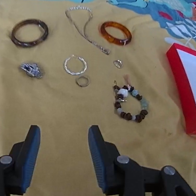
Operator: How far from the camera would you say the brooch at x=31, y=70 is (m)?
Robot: 0.23 m
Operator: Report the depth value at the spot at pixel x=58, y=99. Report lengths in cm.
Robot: 22 cm
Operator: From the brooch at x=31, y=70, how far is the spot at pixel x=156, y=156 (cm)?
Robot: 24 cm
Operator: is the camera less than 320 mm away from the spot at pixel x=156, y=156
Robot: Yes
